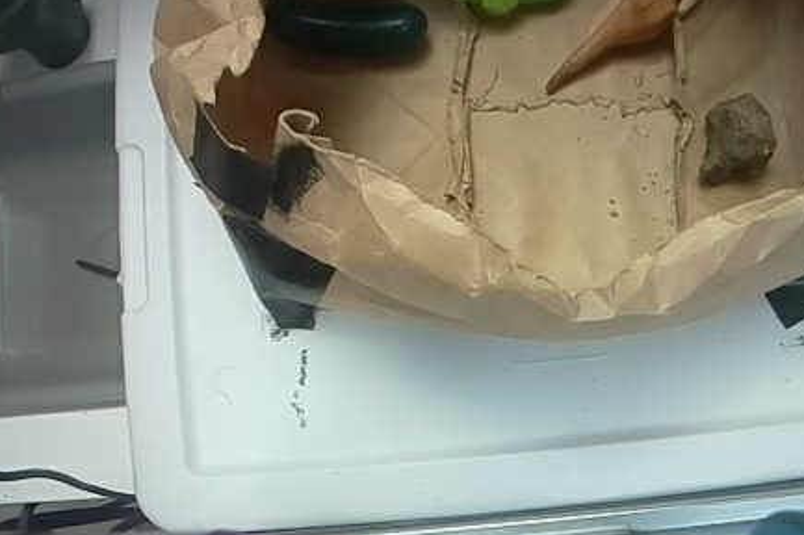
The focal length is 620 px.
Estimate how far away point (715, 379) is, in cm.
27.9
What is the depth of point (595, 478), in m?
0.276
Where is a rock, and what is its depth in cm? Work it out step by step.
Pixel: (739, 140)
Edges: (739, 95), (739, 181)
Span in pixels = 181 - 95 = 86 px
Real span ≈ 3.8 cm
Distance = focal length × real span / span in pixels = 620 × 3.8 / 86 = 27.4 cm
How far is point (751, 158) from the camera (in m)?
0.269
